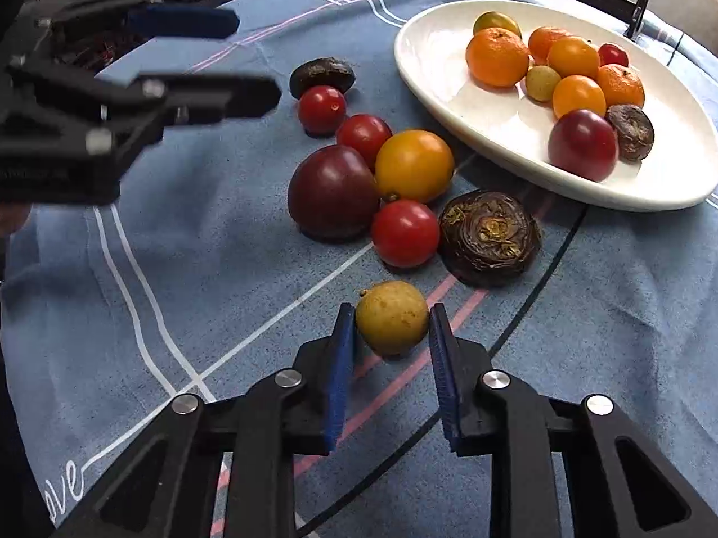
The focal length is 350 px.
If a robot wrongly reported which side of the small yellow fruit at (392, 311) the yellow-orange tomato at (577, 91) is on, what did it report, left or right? left
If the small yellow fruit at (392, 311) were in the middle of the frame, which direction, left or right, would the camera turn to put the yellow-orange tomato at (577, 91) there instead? right
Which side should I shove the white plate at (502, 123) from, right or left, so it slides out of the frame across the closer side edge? left
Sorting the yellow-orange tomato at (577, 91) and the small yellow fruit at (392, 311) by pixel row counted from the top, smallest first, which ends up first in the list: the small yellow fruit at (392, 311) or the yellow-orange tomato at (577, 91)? the yellow-orange tomato
